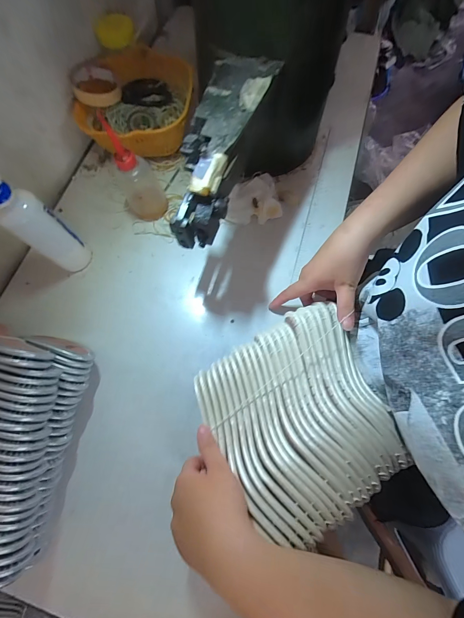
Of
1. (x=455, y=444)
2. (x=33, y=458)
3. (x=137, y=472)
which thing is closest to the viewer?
(x=455, y=444)

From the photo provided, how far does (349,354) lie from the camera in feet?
1.170

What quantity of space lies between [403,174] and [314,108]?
0.778 ft

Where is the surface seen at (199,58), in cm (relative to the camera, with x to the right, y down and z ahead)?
(-4.9, -37.8, 40.2)

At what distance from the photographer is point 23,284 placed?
0.450m

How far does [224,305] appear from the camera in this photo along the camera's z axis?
1.449ft

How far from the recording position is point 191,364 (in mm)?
420

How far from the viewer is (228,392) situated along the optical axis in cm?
34.7

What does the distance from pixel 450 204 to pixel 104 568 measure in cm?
52.2

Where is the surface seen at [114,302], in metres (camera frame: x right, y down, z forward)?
(-0.195, -0.012, 0.445)

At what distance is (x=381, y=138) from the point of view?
4.655 ft

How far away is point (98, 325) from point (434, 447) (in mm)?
437

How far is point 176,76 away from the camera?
0.518 metres

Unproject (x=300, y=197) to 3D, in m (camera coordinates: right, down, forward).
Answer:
(0.127, -0.208, 0.497)

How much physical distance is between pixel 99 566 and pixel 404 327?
43.6cm

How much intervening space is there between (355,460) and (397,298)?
19.4 centimetres

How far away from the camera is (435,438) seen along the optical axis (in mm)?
204

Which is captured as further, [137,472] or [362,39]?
[362,39]

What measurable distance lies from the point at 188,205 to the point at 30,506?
0.350 metres

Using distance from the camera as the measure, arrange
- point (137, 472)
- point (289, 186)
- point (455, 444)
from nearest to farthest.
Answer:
point (455, 444), point (137, 472), point (289, 186)

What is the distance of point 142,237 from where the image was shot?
47.8 centimetres

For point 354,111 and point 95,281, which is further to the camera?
point 354,111

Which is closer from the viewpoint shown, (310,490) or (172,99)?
(310,490)
